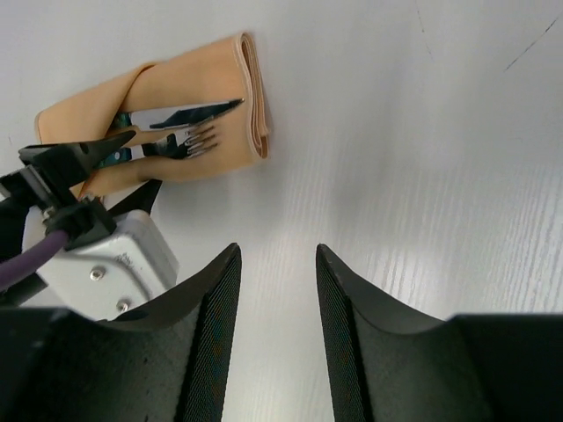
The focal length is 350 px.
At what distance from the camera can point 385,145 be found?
0.724ft

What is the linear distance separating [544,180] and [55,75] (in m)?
0.427

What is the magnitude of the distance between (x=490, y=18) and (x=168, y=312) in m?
0.221

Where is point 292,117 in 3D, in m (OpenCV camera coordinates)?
(0.007, -0.066, 0.245)

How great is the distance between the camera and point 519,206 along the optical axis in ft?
0.637

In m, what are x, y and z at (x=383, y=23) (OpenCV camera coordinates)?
(0.063, -0.116, 0.211)

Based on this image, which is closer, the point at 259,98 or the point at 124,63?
the point at 259,98

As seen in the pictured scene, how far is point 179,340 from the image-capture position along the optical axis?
6.1 centimetres

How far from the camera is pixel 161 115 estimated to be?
28.5 centimetres

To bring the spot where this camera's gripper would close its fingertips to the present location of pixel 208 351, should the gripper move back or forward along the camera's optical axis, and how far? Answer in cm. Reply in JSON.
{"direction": "back", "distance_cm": 6.5}

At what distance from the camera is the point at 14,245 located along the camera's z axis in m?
0.179

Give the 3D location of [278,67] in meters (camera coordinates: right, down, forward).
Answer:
(-0.003, -0.102, 0.245)

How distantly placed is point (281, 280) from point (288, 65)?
0.159 m

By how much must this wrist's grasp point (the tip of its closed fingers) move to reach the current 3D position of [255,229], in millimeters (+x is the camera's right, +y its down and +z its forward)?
(-19, -3, 122)

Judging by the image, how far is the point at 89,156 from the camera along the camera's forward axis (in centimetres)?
20.7

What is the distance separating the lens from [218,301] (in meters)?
0.095

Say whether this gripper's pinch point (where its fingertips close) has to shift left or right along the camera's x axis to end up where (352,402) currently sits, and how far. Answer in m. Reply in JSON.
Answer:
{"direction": "right", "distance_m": 0.017}

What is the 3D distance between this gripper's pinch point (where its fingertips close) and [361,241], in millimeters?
104

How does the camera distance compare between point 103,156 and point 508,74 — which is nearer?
point 508,74

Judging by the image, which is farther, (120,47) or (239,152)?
(120,47)

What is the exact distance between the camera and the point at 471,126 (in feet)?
0.653

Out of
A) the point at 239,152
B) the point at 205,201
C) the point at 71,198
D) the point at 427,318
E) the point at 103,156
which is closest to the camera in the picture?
the point at 427,318

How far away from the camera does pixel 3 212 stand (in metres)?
0.177

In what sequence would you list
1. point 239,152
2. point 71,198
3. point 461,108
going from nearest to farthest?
point 71,198 → point 461,108 → point 239,152

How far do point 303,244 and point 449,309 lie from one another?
10.5 cm

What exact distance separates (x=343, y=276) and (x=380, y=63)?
0.164 m

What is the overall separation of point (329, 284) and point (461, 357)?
0.071 metres
